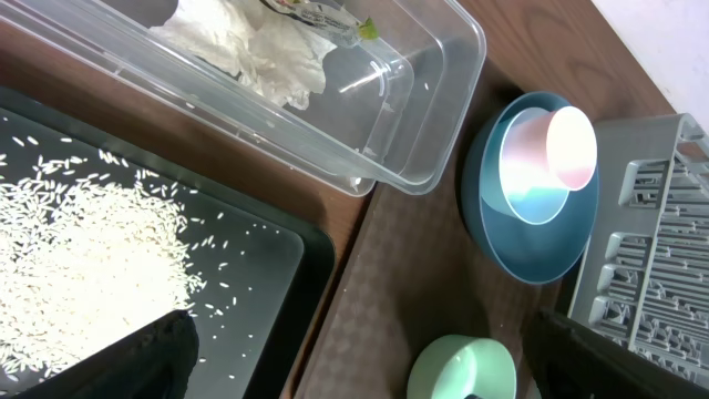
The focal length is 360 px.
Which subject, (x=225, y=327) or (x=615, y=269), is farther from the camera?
(x=615, y=269)

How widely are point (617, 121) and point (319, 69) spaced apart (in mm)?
442

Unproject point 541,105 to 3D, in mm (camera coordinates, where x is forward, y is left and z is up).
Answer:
(369, -190, 98)

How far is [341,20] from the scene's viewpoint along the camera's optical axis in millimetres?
227

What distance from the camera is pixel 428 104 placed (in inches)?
10.74

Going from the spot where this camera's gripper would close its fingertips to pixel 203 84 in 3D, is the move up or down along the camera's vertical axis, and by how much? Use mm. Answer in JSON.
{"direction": "up", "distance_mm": 102}

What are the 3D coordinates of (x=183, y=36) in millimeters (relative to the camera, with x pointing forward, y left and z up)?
(224, 109, 103)

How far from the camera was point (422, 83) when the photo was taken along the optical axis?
0.297 m

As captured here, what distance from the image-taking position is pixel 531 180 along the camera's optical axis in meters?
0.333

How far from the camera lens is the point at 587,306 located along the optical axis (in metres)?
0.421

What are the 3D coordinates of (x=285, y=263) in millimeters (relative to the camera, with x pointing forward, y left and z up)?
(293, 58, -51)

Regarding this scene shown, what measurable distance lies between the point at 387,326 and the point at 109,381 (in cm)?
30.3

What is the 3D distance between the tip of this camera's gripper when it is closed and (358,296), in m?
0.239

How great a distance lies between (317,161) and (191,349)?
8.14 inches

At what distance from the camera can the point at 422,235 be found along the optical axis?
0.361 m

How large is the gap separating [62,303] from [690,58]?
79.8 centimetres

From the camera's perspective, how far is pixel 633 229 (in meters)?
0.416

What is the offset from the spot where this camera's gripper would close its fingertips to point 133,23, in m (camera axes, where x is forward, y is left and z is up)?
(0.059, 0.096, 0.110)

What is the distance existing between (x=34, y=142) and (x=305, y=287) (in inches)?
7.91

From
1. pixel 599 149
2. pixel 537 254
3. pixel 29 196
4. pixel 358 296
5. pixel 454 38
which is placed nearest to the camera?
pixel 29 196

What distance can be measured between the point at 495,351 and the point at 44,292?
0.363m

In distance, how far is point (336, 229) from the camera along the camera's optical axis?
315 millimetres

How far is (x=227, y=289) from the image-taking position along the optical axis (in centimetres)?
27.2

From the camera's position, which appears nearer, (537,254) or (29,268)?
(29,268)

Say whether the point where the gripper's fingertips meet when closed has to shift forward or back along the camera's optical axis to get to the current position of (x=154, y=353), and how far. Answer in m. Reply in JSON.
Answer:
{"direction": "back", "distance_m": 0.019}

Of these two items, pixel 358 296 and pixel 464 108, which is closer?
pixel 464 108

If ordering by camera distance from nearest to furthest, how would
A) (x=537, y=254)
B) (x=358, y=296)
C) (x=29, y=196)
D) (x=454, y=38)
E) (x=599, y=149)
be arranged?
1. (x=29, y=196)
2. (x=454, y=38)
3. (x=358, y=296)
4. (x=537, y=254)
5. (x=599, y=149)
